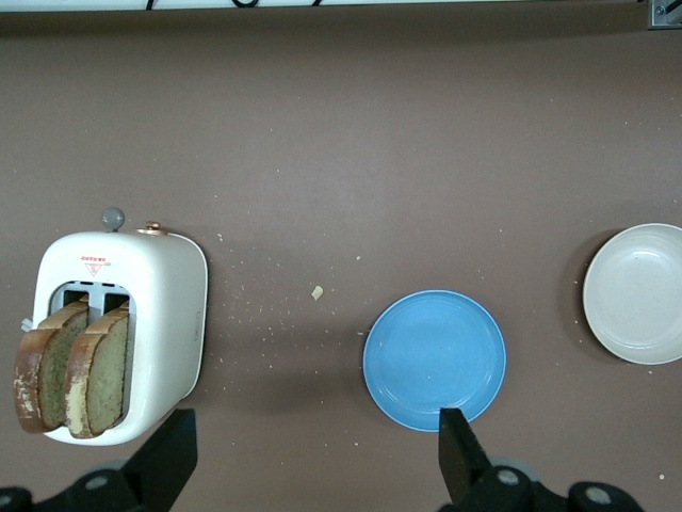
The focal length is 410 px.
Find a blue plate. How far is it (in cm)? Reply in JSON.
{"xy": [433, 360], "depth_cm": 58.6}
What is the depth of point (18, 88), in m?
0.563
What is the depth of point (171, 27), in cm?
56.5
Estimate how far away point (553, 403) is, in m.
0.597
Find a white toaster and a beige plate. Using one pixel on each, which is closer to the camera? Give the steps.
White toaster: pixel (159, 309), depth ≈ 42.8 cm
Beige plate: pixel (636, 293), depth ≈ 58.6 cm
Depths: 42.8 < 58.6
Closer: white toaster
